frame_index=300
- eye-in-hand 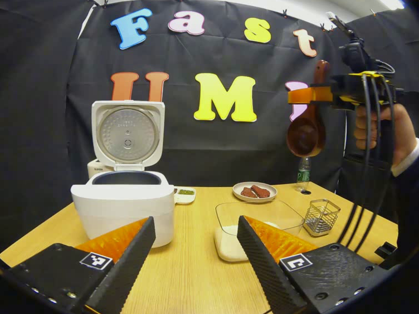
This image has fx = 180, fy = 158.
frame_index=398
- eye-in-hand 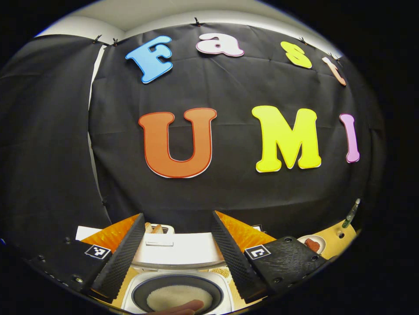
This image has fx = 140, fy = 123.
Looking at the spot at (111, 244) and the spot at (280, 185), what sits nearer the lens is the spot at (111, 244).
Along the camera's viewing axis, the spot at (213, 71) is 46.4 centimetres out.
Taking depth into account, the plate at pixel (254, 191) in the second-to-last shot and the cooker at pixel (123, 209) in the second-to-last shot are 56.8 centimetres apart.
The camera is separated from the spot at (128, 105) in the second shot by 47.1 centimetres.
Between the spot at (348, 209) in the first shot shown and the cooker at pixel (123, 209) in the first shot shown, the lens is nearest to the cooker at pixel (123, 209) in the first shot shown.
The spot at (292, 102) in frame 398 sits 45.9 centimetres from the camera.
